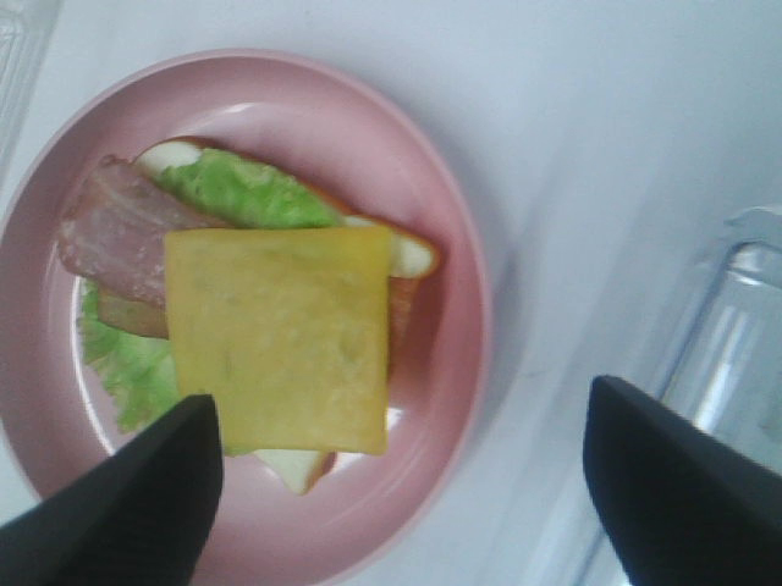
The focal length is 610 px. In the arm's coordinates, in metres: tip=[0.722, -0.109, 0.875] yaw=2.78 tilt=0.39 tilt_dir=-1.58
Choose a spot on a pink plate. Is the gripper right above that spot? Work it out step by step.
Pink plate: pixel (284, 109)
Going straight down, the gripper lands at: (427, 350)
Offset right in the picture ≈ -0.057 m
Offset up in the picture ≈ 0.095 m
Picture right, in the arm's axes = (cos(yaw), sin(yaw)) = (cos(2.78), sin(2.78)) = (-0.935, 0.354)
Picture up, in the arm's axes = (-sin(yaw), cos(yaw)) = (-0.354, -0.935)
Move = offset right * picture right + offset up * picture up = -0.057 * (-0.935, 0.354) + 0.095 * (-0.354, -0.935) = (0.020, -0.109) m
New position = tip + move = (0.722, -0.109) + (0.020, -0.109) = (0.742, -0.218) m
Distance to move = sqrt(0.020^2 + (-0.109)^2) = 0.111 m
Lined up (within 0.02 m)? 0.111 >= 0.02, so no
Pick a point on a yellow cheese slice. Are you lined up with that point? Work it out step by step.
Yellow cheese slice: pixel (277, 311)
Going straight down, the gripper lands at: (427, 350)
Offset right in the picture ≈ -0.052 m
Offset up in the picture ≈ 0.016 m
Picture right, in the arm's axes = (cos(yaw), sin(yaw)) = (cos(2.78), sin(2.78)) = (-0.935, 0.354)
Picture up, in the arm's axes = (-sin(yaw), cos(yaw)) = (-0.354, -0.935)
Move = offset right * picture right + offset up * picture up = -0.052 * (-0.935, 0.354) + 0.016 * (-0.354, -0.935) = (0.043, -0.033) m
New position = tip + move = (0.722, -0.109) + (0.043, -0.033) = (0.765, -0.142) m
Distance to move = sqrt(0.043^2 + (-0.033)^2) = 0.054 m
Lined up (within 0.02 m)? 0.054 >= 0.02, so no
